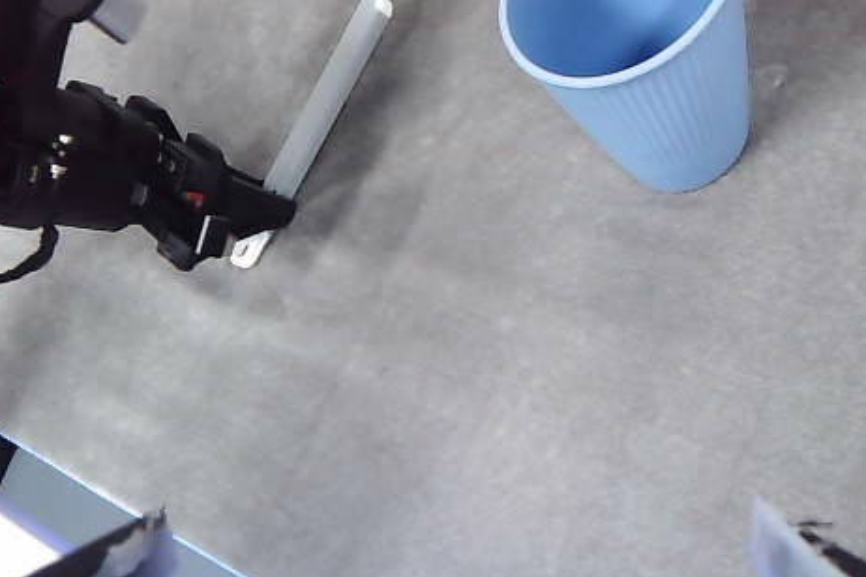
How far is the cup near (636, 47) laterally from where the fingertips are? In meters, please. Estimate: 0.071 m right.
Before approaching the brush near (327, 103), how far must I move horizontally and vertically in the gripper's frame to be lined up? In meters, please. Shift 0.078 m left and 0.042 m up.
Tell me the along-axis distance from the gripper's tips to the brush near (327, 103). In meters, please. Roughly 0.369 m.
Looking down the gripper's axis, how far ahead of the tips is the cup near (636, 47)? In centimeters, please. It's 27.2 cm.
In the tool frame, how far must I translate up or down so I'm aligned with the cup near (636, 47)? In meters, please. The gripper should go 0.071 m up.
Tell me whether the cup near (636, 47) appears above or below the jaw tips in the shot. The cup near (636, 47) appears above the jaw tips in the shot.
